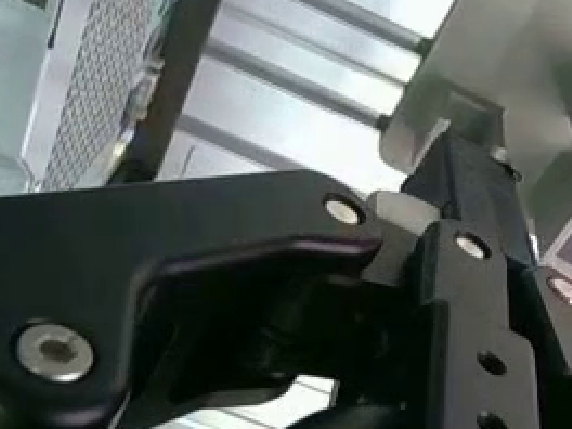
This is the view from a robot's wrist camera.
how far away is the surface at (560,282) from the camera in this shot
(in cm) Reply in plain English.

The depth of the surface at (560,282) is 12.8 cm.

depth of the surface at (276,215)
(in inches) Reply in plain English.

In camera coordinates, the surface at (276,215) has a depth of 4.3 in.

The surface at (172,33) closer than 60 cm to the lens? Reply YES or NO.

YES

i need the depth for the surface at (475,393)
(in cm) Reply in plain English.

The surface at (475,393) lies at roughly 8.7 cm from the camera.

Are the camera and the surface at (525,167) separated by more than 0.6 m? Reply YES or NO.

NO

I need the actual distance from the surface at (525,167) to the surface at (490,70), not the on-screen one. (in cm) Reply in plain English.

The distance from the surface at (525,167) to the surface at (490,70) is 4.9 cm.

